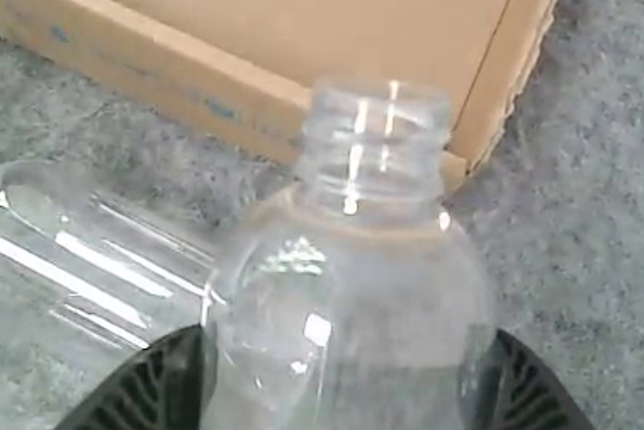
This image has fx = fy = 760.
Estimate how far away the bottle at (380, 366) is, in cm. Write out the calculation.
Physical span ≈ 4.7 cm
Opposite edges: (209, 350), (481, 376)
Span in the image = √((481 − 209)² + (376 − 350)²) = 273 px
Distance from the camera = focal length × physical span / span in the image = 760 × 4.7 / 273 = 13.1 cm
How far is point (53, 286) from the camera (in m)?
0.223
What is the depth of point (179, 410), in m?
0.118
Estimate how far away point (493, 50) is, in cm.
24.6
